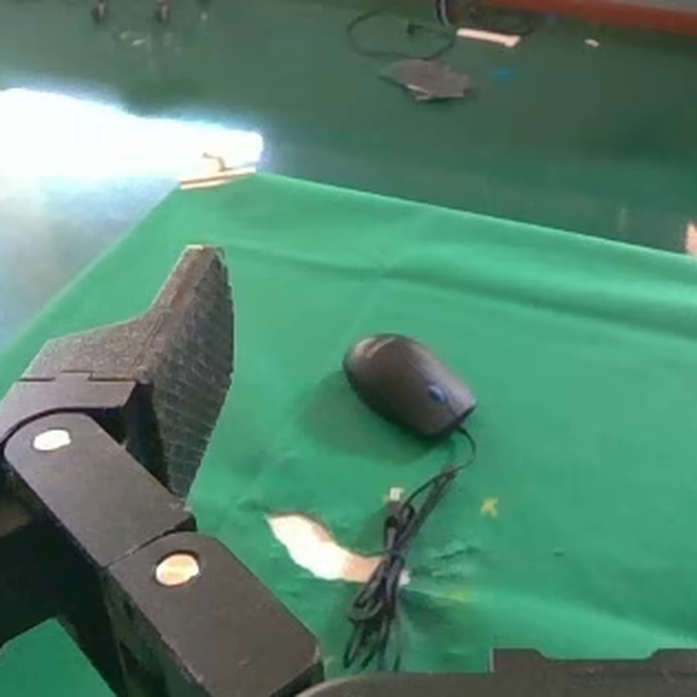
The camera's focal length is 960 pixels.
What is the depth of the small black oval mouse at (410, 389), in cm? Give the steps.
True size ≈ 9.6 cm
Edge pixels: (361, 340), (452, 431)
Size in pixels = √((452 - 361)² + (431 - 340)²) = 129 px
Depth = focal length × true size / size in pixels = 960 × 9.6 / 129 = 71.4 cm
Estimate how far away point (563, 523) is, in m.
0.628
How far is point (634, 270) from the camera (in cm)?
87.0
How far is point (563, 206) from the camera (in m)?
2.258
